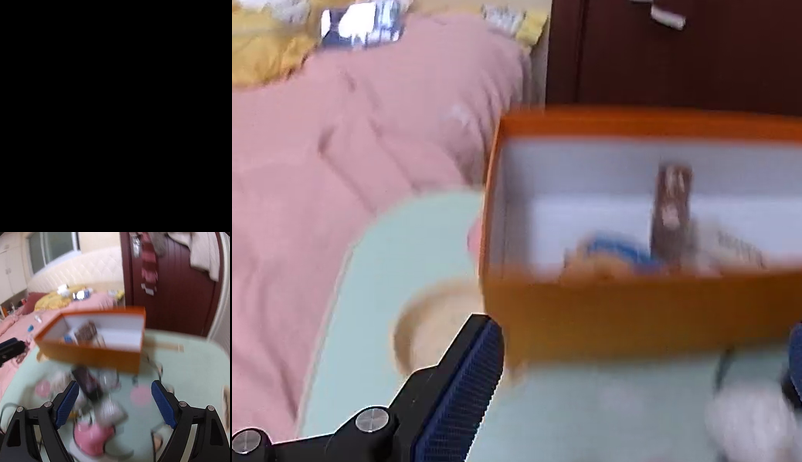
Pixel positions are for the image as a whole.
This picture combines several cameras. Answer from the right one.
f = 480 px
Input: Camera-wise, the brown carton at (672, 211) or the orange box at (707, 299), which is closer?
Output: The orange box.
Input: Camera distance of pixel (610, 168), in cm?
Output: Roughly 29.4 cm.
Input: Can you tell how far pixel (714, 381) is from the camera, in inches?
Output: Roughly 8.2 in.
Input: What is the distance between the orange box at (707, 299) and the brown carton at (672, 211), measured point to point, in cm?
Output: Roughly 6.8 cm.
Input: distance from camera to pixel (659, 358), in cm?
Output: Roughly 22.2 cm.
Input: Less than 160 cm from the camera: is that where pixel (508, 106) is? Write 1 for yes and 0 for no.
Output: 1
